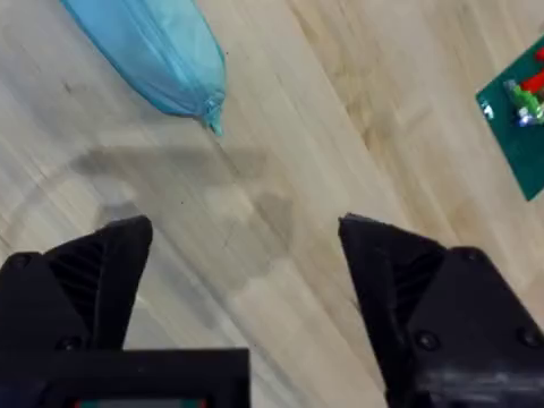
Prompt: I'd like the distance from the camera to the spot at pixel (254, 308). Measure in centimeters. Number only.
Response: 44.2

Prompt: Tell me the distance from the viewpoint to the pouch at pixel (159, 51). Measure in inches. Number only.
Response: 11.0

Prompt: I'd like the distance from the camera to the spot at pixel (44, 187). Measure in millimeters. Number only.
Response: 349

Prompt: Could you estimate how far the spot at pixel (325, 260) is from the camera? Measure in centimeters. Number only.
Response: 46.2

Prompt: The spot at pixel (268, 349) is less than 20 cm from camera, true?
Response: No

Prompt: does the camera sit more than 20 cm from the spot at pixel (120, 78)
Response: Yes

